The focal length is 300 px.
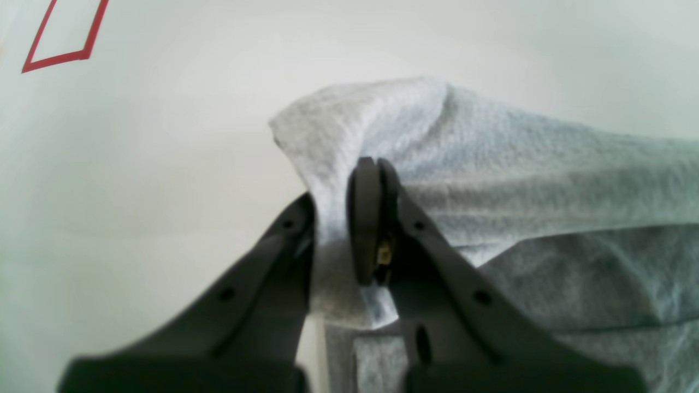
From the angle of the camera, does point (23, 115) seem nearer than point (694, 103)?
No

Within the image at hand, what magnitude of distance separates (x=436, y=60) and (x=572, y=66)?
88mm

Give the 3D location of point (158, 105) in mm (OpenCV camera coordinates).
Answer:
(-159, -76, 238)

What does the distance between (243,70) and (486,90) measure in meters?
0.185

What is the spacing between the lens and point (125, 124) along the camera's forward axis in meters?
0.238

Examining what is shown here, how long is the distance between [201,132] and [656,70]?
312 mm

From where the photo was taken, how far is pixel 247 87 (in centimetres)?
23.3

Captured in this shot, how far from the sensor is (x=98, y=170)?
9.07 inches

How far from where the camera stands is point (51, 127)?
0.245 meters

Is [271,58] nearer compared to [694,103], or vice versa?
[694,103]

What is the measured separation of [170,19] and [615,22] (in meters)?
0.344

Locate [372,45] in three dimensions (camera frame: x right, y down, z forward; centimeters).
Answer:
(1.4, -12.2, 23.4)

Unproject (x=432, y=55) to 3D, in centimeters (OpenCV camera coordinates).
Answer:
(5.7, -10.7, 22.0)

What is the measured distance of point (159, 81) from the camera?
0.243 metres

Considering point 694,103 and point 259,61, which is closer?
point 694,103

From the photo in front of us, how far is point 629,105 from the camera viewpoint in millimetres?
179

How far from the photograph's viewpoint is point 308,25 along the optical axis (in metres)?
0.248

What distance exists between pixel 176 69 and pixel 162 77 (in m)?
0.013

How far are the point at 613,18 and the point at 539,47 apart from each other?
5.3cm

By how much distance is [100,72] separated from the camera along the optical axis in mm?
253

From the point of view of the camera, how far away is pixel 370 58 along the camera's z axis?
0.230 metres
